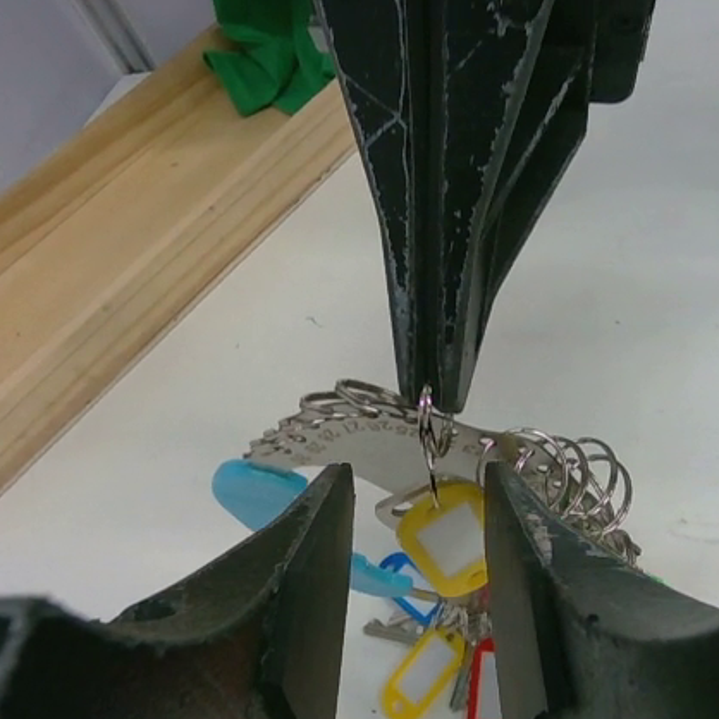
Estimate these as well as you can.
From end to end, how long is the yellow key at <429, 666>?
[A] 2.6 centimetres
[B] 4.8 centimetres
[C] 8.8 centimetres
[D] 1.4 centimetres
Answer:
[B]
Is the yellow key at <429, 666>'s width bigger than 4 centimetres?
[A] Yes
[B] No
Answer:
[B]
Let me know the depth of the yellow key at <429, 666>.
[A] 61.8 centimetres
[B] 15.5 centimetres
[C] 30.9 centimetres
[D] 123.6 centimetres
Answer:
[C]
